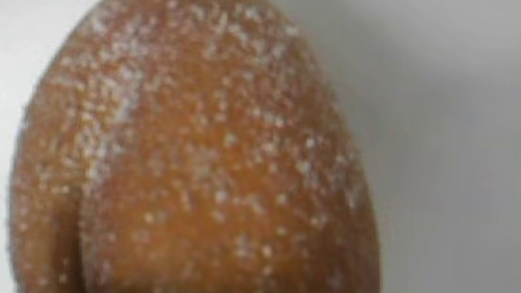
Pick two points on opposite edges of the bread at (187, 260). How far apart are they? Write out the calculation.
True span ≈ 5.0 cm
Endpoints: (11, 260), (379, 260)
Span in pixels = 379 - 11 = 368 px
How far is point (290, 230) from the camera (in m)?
0.082
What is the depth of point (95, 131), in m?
0.087
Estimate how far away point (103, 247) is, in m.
0.084
